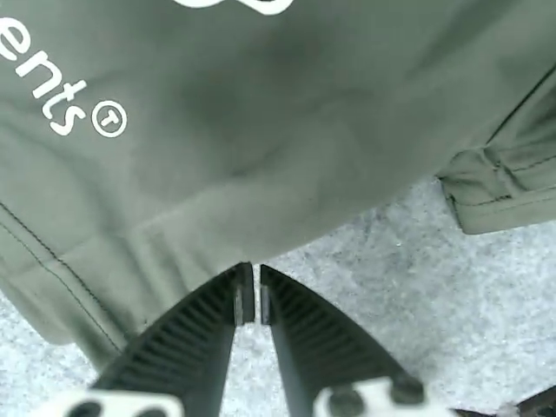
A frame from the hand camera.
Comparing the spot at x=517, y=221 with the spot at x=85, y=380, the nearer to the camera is the spot at x=517, y=221.
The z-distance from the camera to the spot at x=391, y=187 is 15.4 cm.
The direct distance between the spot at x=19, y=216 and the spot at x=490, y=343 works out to 24.9 cm.
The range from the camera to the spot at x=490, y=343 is 22.3 cm.
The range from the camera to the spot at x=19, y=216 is 16.9 cm.
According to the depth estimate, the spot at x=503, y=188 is 16.1 cm from the camera.
